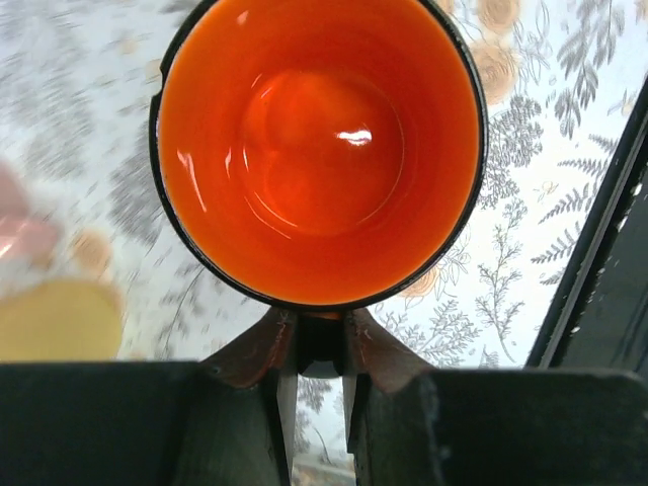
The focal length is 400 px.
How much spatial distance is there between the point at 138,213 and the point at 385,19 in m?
0.240

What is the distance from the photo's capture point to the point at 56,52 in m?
0.262

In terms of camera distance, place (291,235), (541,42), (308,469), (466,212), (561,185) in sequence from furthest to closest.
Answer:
(308,469)
(561,185)
(541,42)
(291,235)
(466,212)

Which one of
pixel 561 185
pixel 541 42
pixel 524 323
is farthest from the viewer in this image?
pixel 524 323

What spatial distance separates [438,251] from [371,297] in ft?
0.074

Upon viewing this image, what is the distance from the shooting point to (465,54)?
0.314 ft

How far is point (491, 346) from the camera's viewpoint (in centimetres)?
31.0

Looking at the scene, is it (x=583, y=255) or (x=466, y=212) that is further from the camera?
(x=583, y=255)

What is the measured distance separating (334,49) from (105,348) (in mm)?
265

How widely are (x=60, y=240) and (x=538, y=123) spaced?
0.355 metres

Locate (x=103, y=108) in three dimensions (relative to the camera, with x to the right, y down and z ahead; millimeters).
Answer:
(-153, -95, 270)

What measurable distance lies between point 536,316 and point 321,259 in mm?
242

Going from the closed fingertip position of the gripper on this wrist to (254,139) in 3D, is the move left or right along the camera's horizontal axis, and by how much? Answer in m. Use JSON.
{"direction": "left", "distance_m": 0.024}

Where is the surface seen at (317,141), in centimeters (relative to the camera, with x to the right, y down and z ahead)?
(-0.3, -4.0, 14.8)

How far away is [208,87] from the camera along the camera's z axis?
0.114 m

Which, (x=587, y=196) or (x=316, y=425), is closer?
(x=587, y=196)

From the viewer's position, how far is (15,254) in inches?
11.43

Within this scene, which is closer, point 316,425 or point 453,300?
point 453,300

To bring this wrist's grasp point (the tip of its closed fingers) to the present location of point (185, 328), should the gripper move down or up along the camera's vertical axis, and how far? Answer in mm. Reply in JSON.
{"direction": "down", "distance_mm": 44}

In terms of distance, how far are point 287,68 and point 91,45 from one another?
20.5cm

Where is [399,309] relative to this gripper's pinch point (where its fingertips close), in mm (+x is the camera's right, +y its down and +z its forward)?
(59, 29, 154)

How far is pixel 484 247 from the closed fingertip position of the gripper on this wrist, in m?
0.189

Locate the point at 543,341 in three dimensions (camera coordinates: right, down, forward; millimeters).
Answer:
(172, 75, 310)

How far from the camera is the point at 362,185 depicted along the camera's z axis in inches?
5.92

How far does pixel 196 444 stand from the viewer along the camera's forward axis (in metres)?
0.041

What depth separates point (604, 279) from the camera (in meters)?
0.298

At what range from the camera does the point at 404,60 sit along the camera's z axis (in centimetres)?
11.4
